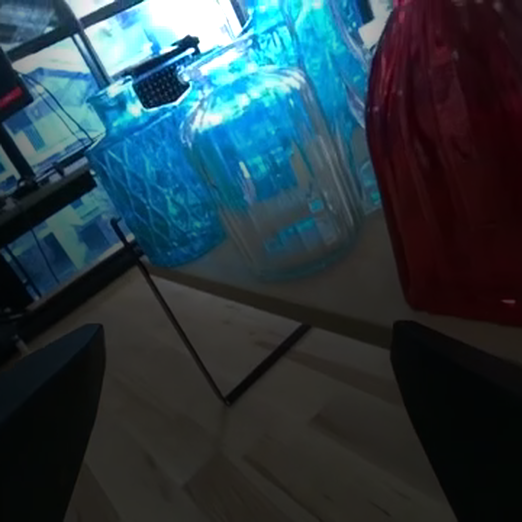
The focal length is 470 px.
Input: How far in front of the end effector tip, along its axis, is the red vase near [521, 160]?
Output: 1.3 cm
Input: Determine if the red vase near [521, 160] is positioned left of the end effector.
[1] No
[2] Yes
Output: 1
